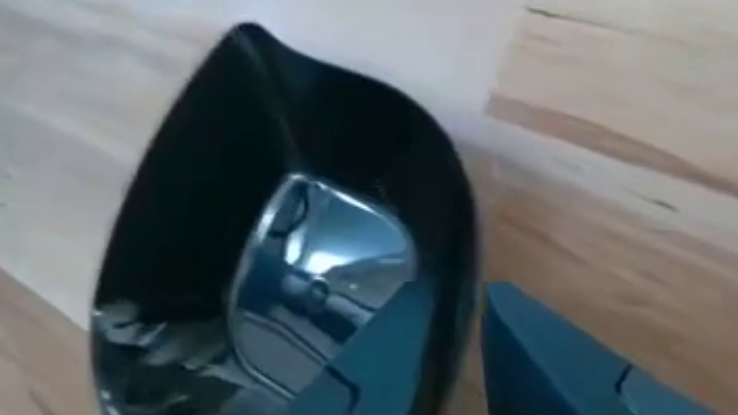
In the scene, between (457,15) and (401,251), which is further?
(457,15)

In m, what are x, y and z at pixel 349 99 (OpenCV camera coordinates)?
(-0.004, -0.022, 0.133)

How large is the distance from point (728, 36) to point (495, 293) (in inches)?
2.84

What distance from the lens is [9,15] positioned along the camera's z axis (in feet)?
0.746

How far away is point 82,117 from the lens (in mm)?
201

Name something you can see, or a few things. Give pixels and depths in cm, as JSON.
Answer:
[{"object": "glossy black leaf-like mini plate", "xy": [274, 284], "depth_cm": 14.1}]

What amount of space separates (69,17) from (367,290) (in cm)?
14.5

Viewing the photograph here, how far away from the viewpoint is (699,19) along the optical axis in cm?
12.7

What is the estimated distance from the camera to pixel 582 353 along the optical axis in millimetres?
76

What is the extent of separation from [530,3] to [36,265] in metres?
0.155

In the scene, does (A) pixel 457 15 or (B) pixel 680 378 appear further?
(A) pixel 457 15

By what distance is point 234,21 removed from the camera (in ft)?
0.594

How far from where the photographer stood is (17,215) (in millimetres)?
207

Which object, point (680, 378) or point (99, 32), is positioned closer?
point (680, 378)

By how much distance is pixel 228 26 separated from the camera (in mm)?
182

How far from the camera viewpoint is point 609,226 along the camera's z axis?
12.9cm

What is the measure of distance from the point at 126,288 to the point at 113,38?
0.307 ft

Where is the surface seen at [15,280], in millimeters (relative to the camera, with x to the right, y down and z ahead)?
(-104, 21, 202)
